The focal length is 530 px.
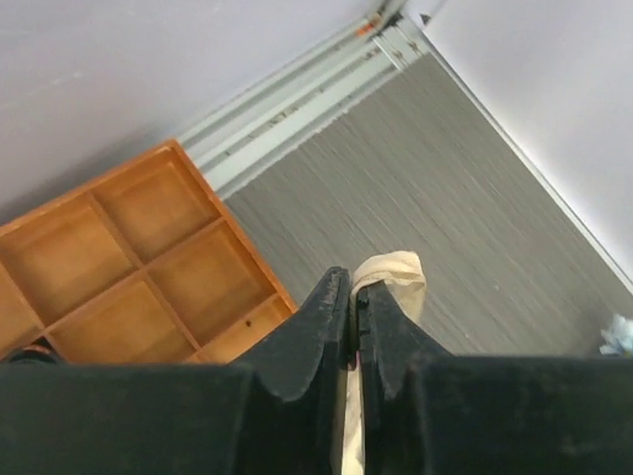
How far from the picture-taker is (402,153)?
61.8cm

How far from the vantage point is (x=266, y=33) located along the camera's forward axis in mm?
510

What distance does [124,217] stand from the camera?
484 mm

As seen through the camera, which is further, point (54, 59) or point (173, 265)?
point (173, 265)

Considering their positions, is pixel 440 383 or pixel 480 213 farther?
pixel 480 213

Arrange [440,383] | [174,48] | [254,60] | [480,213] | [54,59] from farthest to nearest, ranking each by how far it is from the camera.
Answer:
[480,213] > [254,60] > [174,48] > [54,59] > [440,383]

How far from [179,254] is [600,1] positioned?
0.48 meters

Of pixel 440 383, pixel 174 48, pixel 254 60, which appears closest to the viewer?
pixel 440 383

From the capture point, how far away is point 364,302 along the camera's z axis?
0.12 m

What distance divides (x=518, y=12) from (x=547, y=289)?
32.8 cm

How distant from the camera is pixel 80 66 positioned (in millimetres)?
352

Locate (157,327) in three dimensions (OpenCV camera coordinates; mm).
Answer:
(-134, 76, 466)

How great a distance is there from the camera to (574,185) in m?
0.66

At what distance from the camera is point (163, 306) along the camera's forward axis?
469mm

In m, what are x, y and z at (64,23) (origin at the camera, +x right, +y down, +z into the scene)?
(-0.141, -0.120, 0.304)

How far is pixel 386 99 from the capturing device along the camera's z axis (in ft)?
2.08

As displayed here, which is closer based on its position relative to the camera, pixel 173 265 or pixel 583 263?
pixel 173 265

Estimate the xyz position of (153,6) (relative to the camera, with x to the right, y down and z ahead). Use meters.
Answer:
(-0.106, -0.151, 0.348)

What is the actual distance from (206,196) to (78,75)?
15.8 cm

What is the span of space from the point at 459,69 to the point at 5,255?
549 mm

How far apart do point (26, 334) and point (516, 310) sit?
1.616ft

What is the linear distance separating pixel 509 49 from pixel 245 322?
440mm

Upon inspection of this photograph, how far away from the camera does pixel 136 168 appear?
18.87 inches
